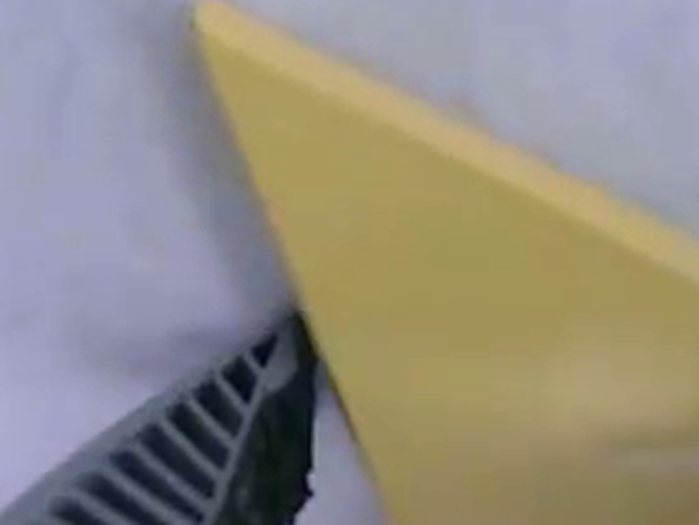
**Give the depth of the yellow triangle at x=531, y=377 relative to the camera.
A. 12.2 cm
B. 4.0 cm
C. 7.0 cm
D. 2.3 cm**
A

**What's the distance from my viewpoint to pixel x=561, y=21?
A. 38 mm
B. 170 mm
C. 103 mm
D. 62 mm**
C

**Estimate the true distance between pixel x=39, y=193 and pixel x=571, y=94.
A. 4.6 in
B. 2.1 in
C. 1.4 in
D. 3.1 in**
B

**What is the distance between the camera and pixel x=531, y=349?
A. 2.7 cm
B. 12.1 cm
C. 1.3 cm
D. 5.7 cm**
B

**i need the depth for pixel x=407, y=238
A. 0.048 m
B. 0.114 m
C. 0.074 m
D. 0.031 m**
B

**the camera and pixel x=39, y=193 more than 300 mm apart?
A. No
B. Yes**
A

